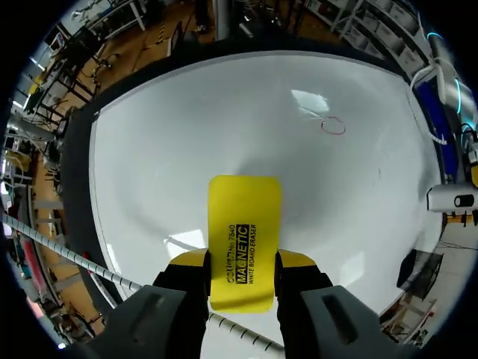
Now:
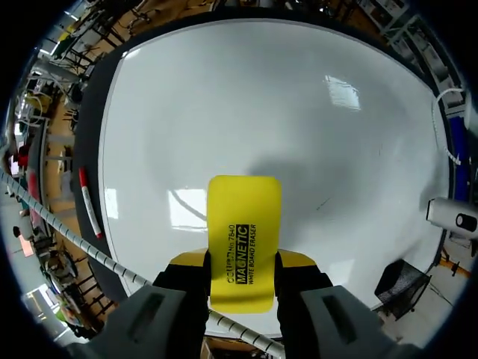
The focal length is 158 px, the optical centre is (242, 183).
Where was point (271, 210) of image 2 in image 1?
moved
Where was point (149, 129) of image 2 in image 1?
[152, 215]
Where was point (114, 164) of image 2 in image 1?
[122, 253]
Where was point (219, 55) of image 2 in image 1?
[206, 113]
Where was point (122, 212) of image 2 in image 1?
hidden
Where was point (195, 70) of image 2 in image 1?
[184, 137]
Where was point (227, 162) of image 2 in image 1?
hidden
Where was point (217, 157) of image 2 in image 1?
hidden
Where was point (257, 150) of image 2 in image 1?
hidden
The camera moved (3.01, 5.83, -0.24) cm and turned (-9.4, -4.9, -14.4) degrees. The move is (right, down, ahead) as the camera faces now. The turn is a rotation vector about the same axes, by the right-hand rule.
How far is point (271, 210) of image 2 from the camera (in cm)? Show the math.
Same point in image 1: it moved, so can't triangulate
Estimated depth ~ 9.3 cm
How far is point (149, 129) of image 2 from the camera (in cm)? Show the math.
Same point in image 1: (152, 215)
Lens distortion: too large to triangulate
Estimated depth ~ 17.9 cm
